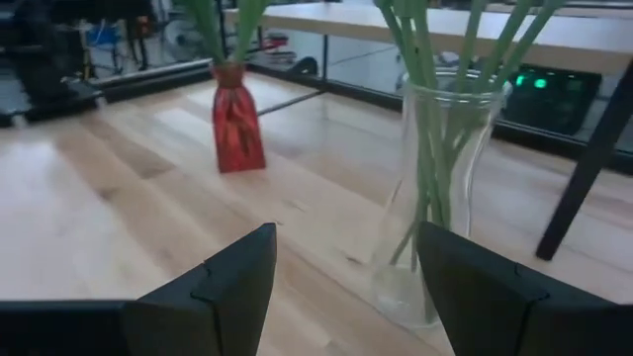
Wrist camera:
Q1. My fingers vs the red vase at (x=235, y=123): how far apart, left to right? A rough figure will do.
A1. Left 9cm

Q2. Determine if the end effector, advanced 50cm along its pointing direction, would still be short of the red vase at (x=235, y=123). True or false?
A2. False

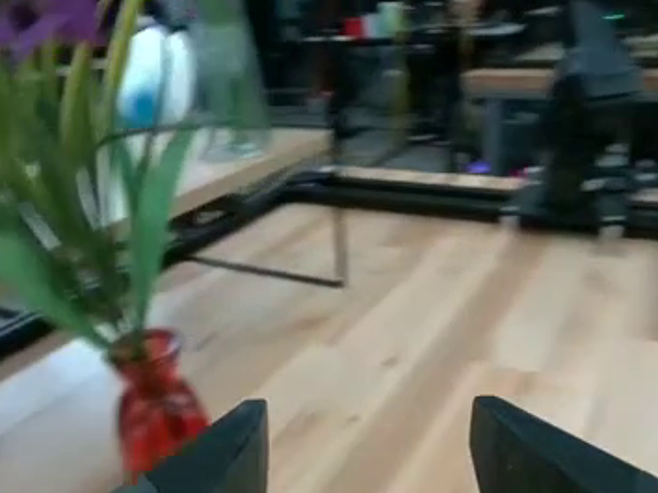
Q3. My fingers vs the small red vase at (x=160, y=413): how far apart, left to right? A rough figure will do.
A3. Left 9cm

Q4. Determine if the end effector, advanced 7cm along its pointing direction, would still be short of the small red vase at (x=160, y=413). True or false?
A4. True

